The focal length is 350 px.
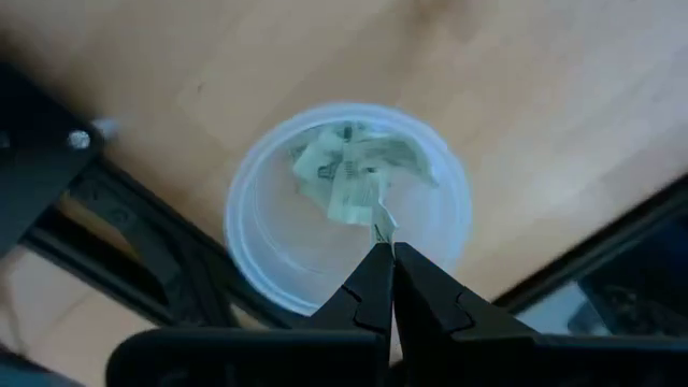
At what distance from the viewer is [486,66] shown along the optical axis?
0.21 meters

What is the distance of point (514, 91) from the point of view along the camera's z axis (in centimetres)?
22.1

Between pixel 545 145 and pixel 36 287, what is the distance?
0.38 metres

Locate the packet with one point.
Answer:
(380, 226)

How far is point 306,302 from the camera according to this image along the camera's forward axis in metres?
0.17

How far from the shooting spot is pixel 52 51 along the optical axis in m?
0.19

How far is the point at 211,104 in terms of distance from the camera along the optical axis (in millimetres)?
207

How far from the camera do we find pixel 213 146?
0.715ft

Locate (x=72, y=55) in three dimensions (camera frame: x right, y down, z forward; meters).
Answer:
(-0.150, -0.077, 0.188)

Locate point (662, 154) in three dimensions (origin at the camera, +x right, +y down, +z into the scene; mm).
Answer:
(232, -31, 253)

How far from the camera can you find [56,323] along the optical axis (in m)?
0.26

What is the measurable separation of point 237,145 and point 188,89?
0.137 ft

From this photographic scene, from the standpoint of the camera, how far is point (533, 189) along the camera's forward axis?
0.26m

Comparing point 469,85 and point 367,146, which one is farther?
point 469,85

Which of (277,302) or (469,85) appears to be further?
(469,85)

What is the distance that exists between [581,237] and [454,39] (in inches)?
7.69

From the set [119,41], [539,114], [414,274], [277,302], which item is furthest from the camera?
[539,114]

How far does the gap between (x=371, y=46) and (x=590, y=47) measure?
138mm
